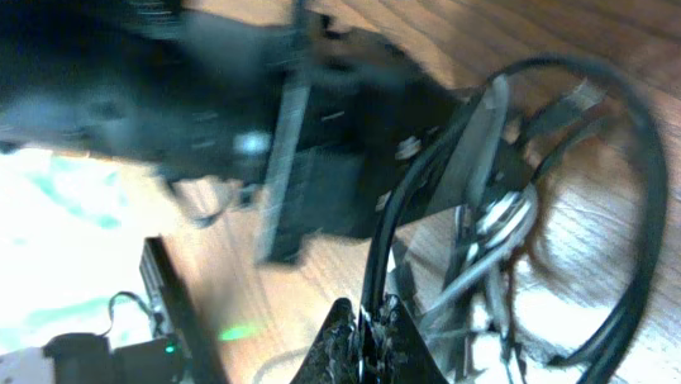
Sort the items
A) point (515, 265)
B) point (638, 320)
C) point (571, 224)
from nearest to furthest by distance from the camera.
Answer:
1. point (638, 320)
2. point (571, 224)
3. point (515, 265)

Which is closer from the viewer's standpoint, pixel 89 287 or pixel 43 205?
pixel 43 205

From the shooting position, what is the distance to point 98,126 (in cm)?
12.0

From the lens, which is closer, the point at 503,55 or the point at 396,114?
the point at 396,114

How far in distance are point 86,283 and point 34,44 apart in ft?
3.558

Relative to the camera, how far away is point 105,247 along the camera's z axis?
0.999 metres

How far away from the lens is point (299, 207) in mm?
120

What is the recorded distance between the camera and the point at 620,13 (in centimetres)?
17.0

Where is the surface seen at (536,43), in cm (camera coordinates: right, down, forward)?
(9.7, -7.4, 19.8)

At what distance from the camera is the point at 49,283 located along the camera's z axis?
0.969 meters

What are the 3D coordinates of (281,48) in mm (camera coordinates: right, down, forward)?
(-19, -46, 134)

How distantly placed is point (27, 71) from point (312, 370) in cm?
10.7

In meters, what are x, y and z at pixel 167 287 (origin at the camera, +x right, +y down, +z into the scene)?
(-0.225, 0.124, 0.548)

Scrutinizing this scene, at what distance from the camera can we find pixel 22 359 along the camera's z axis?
15.60 inches

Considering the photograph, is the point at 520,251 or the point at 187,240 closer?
the point at 520,251

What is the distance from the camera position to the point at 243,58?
128 millimetres

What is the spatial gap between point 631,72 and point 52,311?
1.209 metres

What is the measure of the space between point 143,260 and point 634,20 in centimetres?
64.5

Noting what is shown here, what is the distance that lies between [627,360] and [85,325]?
1.214 m

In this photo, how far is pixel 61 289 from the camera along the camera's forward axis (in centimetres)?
99.1

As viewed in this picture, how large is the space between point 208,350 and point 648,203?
46.3 centimetres

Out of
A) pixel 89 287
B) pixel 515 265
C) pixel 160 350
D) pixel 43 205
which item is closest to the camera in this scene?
pixel 515 265

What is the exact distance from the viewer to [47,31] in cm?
10.8
